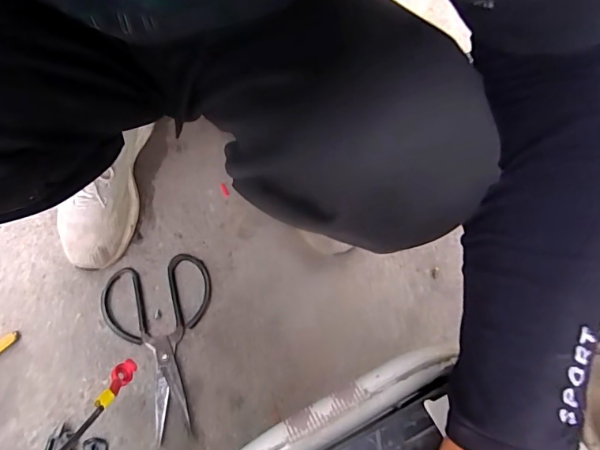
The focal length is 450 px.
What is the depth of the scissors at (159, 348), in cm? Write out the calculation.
Edges: (130, 266), (192, 434)
Real span across the line of sight ≈ 22.9 cm
Span in pixels = √((192 − 130)² + (434 − 266)²) = 179 px
Depth = focal length × real span ÷ span in pixels = 450 × 22.9 ÷ 179 = 57.6 cm
